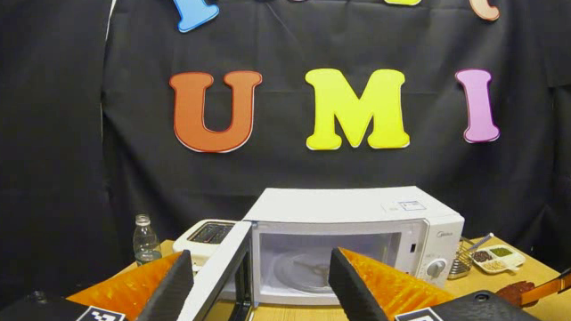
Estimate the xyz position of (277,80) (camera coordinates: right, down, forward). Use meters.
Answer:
(-0.023, -0.279, 0.844)

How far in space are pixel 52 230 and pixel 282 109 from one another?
84.2 centimetres

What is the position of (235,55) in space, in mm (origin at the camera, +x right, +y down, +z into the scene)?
(-158, -378, 838)

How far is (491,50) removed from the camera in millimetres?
764

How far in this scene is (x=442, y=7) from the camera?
78.5cm

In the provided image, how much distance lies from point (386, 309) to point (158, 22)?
1059mm

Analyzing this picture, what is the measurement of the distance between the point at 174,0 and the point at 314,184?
0.873 meters

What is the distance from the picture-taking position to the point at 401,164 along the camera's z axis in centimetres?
82.7

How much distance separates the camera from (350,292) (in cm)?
11.7

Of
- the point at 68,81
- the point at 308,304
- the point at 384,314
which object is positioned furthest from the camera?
the point at 68,81

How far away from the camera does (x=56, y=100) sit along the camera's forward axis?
2.011 ft

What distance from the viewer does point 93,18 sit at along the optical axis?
0.665 metres

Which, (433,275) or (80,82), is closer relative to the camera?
(433,275)

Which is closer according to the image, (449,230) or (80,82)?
(449,230)

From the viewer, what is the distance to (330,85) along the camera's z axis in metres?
0.838

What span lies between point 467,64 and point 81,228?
142.0cm

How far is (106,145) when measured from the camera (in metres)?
0.803

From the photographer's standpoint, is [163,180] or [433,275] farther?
[163,180]

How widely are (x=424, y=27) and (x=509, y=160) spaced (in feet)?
2.032

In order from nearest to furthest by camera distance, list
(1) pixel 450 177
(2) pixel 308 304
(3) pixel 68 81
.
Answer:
1. (2) pixel 308 304
2. (3) pixel 68 81
3. (1) pixel 450 177

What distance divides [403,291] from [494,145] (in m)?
0.969

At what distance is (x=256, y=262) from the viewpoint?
0.489m

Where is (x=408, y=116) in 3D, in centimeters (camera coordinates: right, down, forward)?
(38.7, -14.5, 82.2)
